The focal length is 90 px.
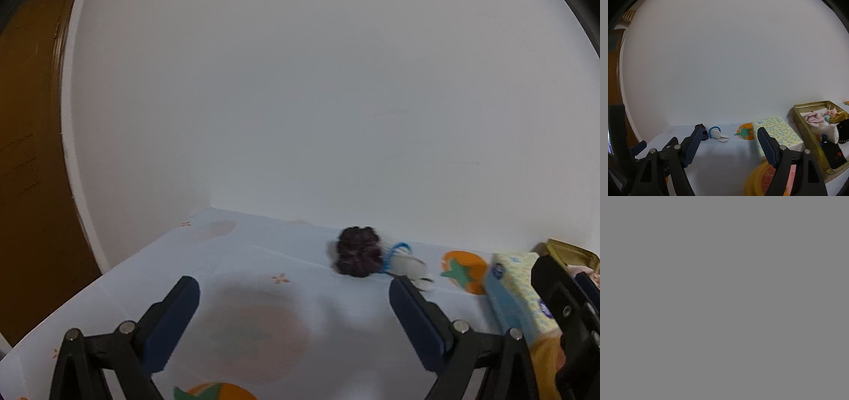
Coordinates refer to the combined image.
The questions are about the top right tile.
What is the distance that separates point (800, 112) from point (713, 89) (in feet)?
1.10

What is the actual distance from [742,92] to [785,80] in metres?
0.15

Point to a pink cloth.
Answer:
[813, 118]

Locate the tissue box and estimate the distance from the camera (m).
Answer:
[777, 136], 0.153 m

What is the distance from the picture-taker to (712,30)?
241mm

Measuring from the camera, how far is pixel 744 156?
18.5 centimetres

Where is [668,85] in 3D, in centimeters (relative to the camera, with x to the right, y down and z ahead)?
(-28.8, -8.0, 35.7)

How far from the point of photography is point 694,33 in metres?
0.25

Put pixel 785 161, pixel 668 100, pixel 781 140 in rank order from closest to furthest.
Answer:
pixel 785 161, pixel 781 140, pixel 668 100

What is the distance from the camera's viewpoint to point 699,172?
151 millimetres

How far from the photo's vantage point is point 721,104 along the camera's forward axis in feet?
1.09

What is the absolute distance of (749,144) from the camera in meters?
0.22

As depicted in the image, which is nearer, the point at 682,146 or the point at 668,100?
the point at 682,146

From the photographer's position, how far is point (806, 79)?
238 mm

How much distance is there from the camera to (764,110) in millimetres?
311

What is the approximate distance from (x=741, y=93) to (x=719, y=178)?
0.25 m

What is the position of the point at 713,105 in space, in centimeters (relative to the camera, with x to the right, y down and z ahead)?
(-6.0, 1.1, 34.0)

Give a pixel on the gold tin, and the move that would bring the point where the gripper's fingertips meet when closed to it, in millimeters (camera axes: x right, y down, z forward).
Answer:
[803, 128], offset (183, 27, 38)

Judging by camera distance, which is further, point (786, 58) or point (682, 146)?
point (786, 58)

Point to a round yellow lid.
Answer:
(760, 181)
